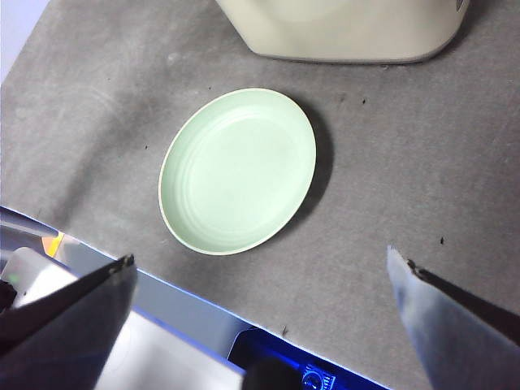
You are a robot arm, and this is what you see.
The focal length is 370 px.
Where does the plate near (238, 171) sit laterally compared with the fingertips? Tell me briefly. From here, 0.032 meters left.
how far ahead of the gripper tips is the plate near (238, 171) along its axis
Tell me briefly. 0.286 meters from the fingertips.
